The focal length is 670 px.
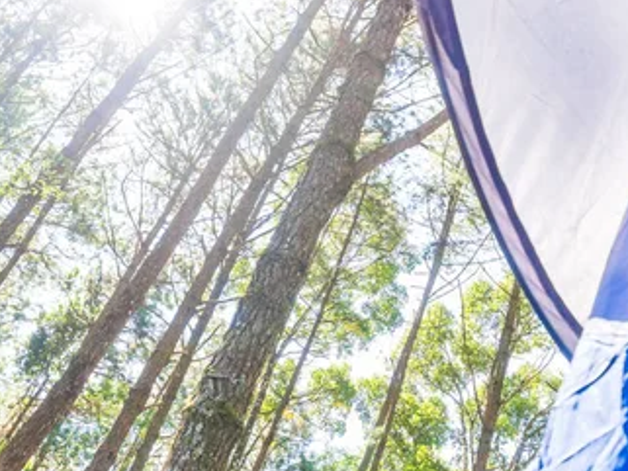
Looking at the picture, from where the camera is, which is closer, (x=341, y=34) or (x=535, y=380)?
(x=341, y=34)

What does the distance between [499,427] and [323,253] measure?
456cm

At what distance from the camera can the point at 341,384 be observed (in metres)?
12.7

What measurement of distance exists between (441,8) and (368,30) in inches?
84.5

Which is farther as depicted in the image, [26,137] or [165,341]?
[26,137]

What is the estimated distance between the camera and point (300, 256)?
10.2 ft

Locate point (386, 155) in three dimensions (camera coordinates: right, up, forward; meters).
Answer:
(0.39, 0.45, 3.82)

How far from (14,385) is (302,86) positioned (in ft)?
41.5

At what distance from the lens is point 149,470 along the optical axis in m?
14.5

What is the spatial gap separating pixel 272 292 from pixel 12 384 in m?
15.8

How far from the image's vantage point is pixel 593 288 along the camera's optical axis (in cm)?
180

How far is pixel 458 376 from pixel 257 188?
5784 millimetres

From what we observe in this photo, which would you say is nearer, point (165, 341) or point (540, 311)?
point (540, 311)

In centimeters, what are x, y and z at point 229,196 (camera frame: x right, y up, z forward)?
(-112, 52, 884)

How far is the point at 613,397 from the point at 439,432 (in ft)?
40.0

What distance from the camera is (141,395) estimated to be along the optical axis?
753 cm

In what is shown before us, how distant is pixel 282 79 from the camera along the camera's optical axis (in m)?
8.35

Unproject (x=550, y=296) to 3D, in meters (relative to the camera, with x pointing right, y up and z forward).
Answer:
(0.62, -0.16, 1.87)

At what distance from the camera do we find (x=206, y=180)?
7.12 metres

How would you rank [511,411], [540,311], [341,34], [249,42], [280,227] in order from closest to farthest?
[540,311]
[280,227]
[341,34]
[249,42]
[511,411]

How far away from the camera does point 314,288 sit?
464 inches

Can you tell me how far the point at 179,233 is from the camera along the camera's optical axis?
22.4 feet

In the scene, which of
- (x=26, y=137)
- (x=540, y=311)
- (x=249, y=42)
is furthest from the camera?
(x=26, y=137)
